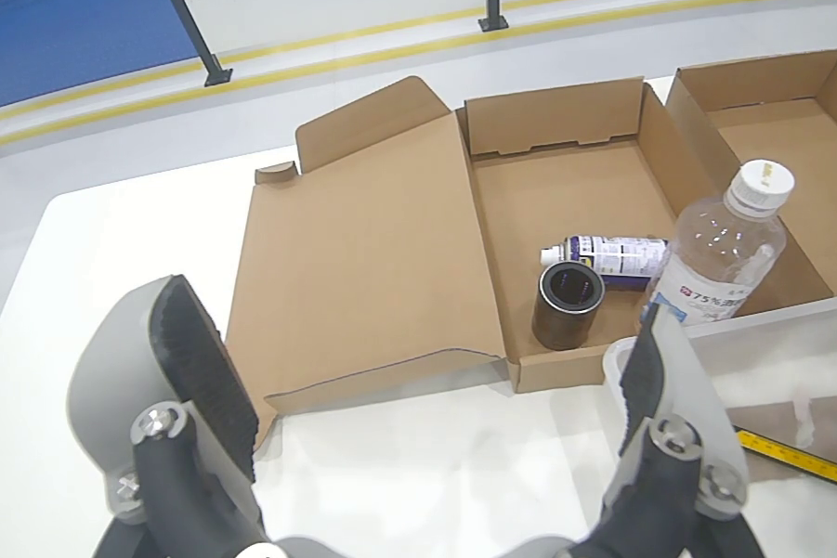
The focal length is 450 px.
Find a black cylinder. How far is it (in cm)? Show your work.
Location: (568, 307)
Edge pixels: (535, 301), (597, 312)
Span in pixels = √((597 − 535)² + (312 − 301)²) = 63 px
Actual span ≈ 4.7 cm
Distance from the camera = focal length × actual span ÷ span in pixels = 450 × 4.7 ÷ 63 = 33.6 cm
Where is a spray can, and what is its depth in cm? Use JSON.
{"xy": [607, 257], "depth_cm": 39.9}
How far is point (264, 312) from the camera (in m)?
0.452
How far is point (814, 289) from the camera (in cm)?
34.8
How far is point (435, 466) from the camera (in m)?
0.361
